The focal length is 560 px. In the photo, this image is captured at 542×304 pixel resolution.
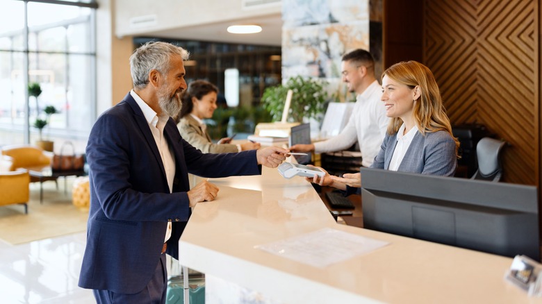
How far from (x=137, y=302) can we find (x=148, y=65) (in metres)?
1.14

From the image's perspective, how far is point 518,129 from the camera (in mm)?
6516

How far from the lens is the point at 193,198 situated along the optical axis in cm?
252

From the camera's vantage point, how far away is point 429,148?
264cm

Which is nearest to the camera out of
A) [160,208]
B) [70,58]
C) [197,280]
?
[160,208]

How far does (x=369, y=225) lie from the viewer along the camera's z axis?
2119 mm

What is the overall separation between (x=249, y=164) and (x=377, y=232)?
4.18 ft

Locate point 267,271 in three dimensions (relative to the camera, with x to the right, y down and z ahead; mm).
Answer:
(-9, 344, 1596)

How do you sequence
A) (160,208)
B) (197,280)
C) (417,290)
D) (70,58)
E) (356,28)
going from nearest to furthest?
(417,290), (160,208), (197,280), (356,28), (70,58)

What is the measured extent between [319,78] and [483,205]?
6009 mm

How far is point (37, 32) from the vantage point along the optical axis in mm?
12594

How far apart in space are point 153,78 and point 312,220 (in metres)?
1.09

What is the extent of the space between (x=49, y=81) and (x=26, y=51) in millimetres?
888

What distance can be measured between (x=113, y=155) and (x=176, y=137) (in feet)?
1.82

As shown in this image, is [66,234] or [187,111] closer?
[187,111]

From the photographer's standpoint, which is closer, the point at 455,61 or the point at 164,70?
the point at 164,70

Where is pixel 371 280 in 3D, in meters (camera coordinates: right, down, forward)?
(0.27, 0.35, 1.52)

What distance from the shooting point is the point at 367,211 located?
2107 mm

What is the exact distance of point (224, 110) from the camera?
45.8 feet

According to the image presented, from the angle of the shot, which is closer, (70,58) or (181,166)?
(181,166)

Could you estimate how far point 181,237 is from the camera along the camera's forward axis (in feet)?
6.23

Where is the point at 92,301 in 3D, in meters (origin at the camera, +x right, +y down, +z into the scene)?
(-1.57, 1.31, 4.87)

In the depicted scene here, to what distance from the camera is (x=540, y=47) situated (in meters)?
6.27
